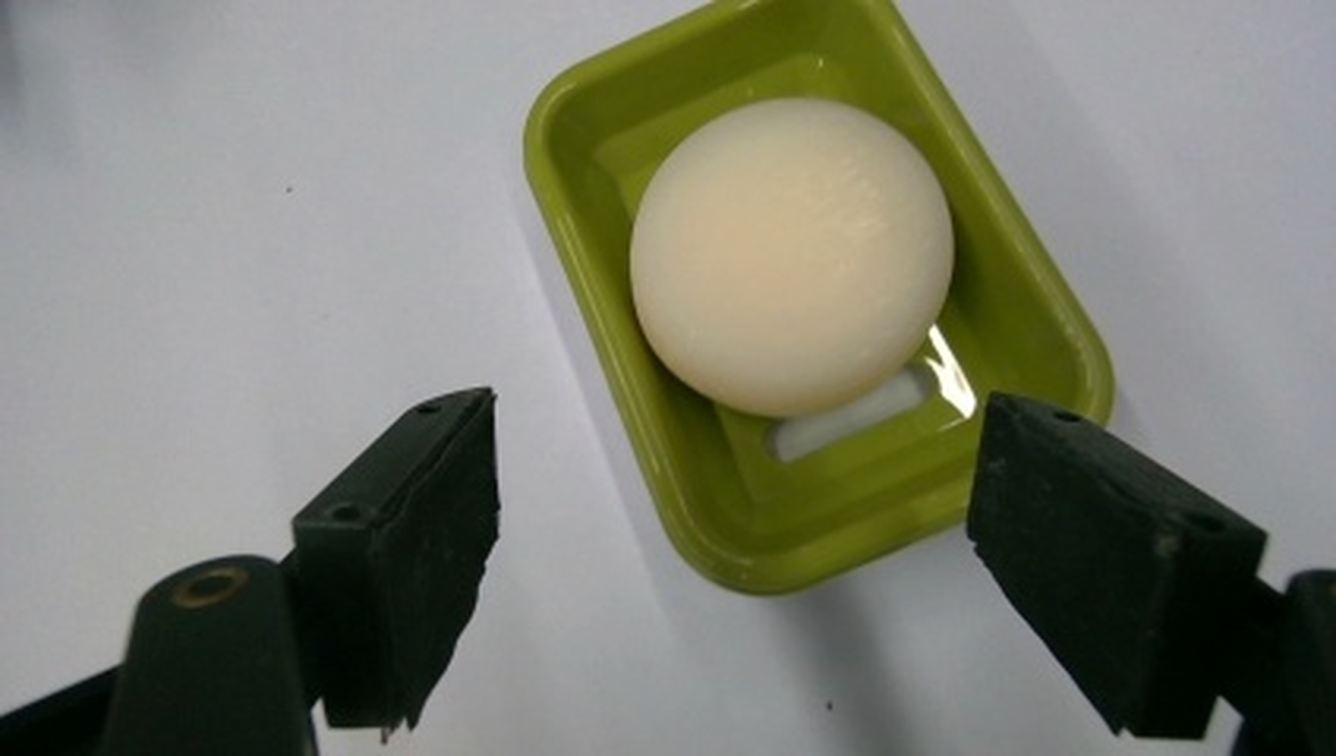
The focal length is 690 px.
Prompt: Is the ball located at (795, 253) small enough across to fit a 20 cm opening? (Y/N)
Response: Y

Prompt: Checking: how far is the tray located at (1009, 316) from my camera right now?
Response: 15.0 cm

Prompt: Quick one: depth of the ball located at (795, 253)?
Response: 13.5 cm

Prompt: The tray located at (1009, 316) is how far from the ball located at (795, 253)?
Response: 5.3 cm

